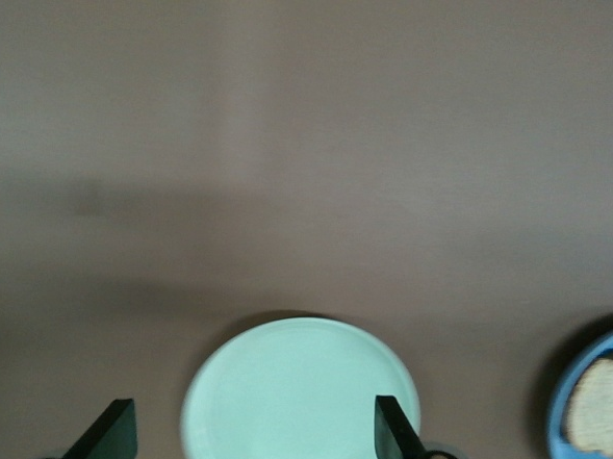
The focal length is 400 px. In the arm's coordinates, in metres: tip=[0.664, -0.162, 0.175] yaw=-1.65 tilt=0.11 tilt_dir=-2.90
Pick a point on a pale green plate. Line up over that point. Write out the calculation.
Pale green plate: pixel (295, 407)
Spot straight below the gripper: (263, 285)
Offset right in the picture ≈ 0.025 m
Offset up in the picture ≈ -0.111 m
Picture right, in the arm's axes = (cos(yaw), sin(yaw)) = (cos(-1.65), sin(-1.65)) = (-0.079, -0.997)
Picture up, in the arm's axes = (-sin(yaw), cos(yaw)) = (0.997, -0.079)
Move = offset right × picture right + offset up × picture up = 0.025 × (-0.079, -0.997) + (-0.111) × (0.997, -0.079) = (-0.113, -0.016) m
Goal = tip + move = (0.664, -0.162) + (-0.113, -0.016) = (0.551, -0.178) m
Distance to move = √((-0.113)² + (-0.016)²) = 0.114 m
Already lined up (within 0.02 m)? 0.114 ≥ 0.02, so no
